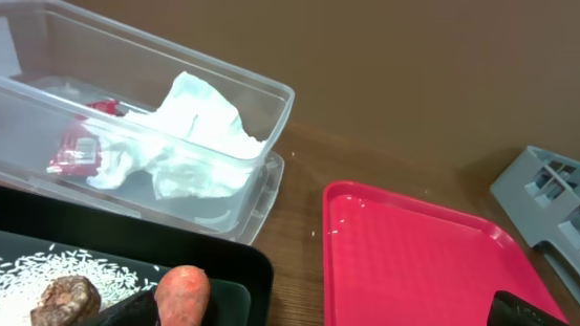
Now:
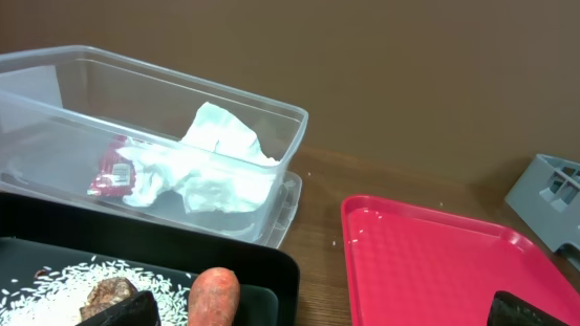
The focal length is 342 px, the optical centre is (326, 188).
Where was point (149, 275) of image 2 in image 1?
[113, 267]
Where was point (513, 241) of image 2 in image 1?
[494, 236]
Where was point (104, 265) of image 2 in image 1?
[63, 256]
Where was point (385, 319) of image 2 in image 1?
[359, 318]
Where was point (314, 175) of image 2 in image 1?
[297, 155]
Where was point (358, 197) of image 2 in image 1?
[341, 183]
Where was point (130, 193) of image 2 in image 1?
[95, 173]
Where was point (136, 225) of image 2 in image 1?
[100, 216]
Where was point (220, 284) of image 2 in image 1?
[188, 286]
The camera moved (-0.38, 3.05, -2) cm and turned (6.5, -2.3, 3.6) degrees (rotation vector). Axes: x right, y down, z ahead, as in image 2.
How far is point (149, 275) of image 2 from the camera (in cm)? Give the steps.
Match in image 1: (113, 267)
Lens distortion: small
With the camera's turn undone = (113, 267) rotated by (-6.5, 2.3, -3.6) degrees = (131, 320)
Shift in y = 320 - 275 = 45 px
Pixels from centre = 320 - 188 = 132 px
Depth = (focal length · move down - pixels from centre · move ahead) / shift = (342 · 3.05 - 132 · (-2)) / 45 = (1043.1 - (-264)) / 45 = 1307.1 / 45 = 29.0 cm
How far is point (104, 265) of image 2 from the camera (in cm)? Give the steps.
Match in image 1: (63, 256)
Lens distortion: small
With the camera's turn undone = (63, 256) rotated by (-6.5, 2.3, -3.6) degrees = (82, 311)
Shift in y = 311 - 265 = 46 px
Pixels from centre = 311 - 188 = 123 px
Depth = (focal length · move down - pixels from centre · move ahead) / shift = (342 · 3.05 - 123 · (-2)) / 46 = (1043.1 - (-246)) / 46 = 1289.1 / 46 = 28.0 cm
